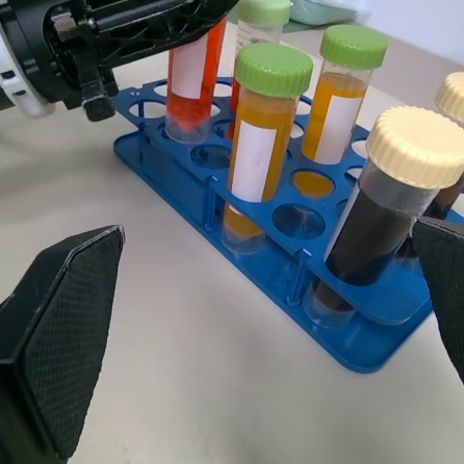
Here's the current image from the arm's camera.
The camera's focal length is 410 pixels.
(1) Width of the green cap seen at (x=272, y=69) please.
A. 1.7cm B. 3.4cm C. 6.6cm
Solution: B
(2) How long is the white label strip seen at (x=341, y=114)?
A. 4.1cm B. 8.5cm
Solution: A
(3) What is the depth value of the blue rack?
A. 17.2cm B. 11.9cm C. 8.2cm D. 24.9cm
Solution: D
(4) Which of the green cap seen at (x=272, y=69) and the white label strip seen at (x=341, y=114) is at the front, depth-wise?
A. the green cap B. the white label strip
Solution: A
(5) distance from the white label strip seen at (x=341, y=114) to the blue rack seen at (x=186, y=175)?
A. 6.0cm B. 9.8cm
Solution: B
